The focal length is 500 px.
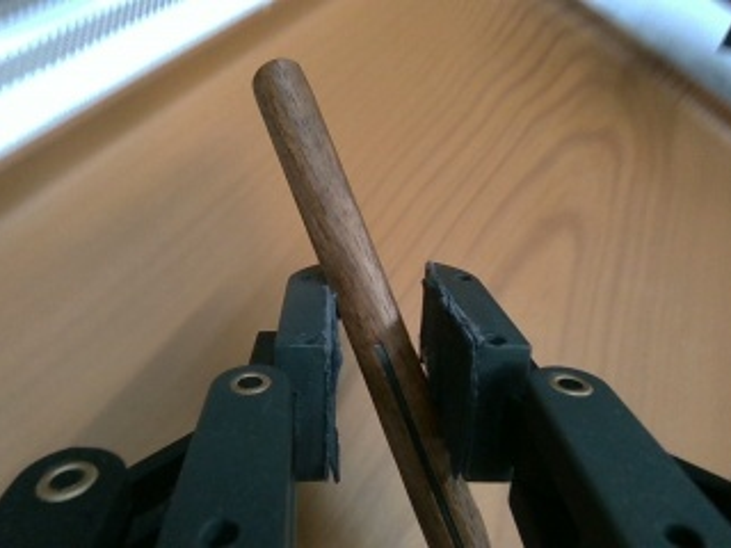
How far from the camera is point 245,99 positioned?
6.61 inches

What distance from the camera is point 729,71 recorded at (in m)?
0.360

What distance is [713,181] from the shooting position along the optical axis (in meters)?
0.268

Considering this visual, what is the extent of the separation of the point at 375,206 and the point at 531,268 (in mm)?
61

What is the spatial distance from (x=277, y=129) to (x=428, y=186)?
99mm

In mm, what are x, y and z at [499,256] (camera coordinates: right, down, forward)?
(47, -6, 178)

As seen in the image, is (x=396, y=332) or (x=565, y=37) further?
(x=565, y=37)

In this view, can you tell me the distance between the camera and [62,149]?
127 mm

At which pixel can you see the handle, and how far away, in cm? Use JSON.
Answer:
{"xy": [318, 160], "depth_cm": 8.9}

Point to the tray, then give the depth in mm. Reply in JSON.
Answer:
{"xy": [592, 172], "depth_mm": 228}

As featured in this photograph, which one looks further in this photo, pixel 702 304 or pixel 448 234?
pixel 702 304

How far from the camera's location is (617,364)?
0.574 feet

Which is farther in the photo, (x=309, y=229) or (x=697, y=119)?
(x=697, y=119)

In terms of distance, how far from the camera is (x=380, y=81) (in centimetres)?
20.1

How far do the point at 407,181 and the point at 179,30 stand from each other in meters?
0.101

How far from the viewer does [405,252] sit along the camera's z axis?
0.162 meters

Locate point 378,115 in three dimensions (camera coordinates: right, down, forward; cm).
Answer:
(0.5, -6.1, 19.1)

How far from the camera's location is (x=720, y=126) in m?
0.302

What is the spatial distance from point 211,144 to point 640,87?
255 mm
